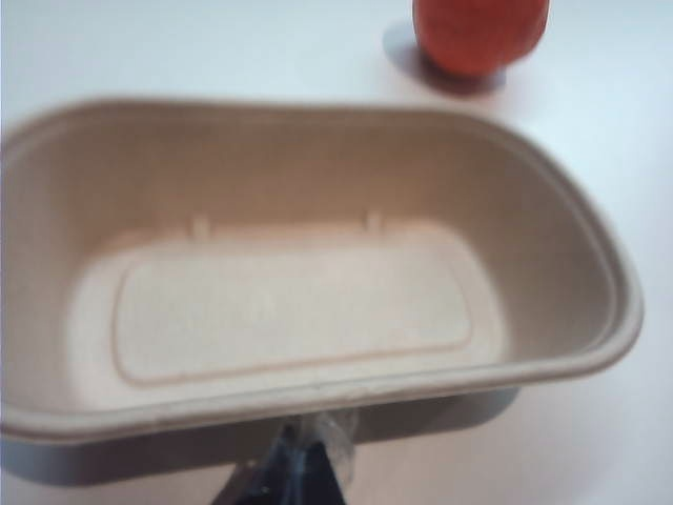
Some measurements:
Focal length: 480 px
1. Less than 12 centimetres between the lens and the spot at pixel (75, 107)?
no
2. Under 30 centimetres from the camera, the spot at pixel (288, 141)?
yes
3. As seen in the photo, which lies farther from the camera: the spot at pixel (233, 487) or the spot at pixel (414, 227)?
spot at pixel (414, 227)
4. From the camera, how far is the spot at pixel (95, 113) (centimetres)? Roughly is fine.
15
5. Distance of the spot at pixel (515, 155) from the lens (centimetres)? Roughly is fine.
18
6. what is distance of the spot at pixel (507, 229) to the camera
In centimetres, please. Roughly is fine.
19
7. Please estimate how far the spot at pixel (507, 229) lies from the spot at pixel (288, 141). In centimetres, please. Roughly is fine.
9
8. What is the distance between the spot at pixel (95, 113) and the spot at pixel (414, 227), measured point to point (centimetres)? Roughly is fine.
12
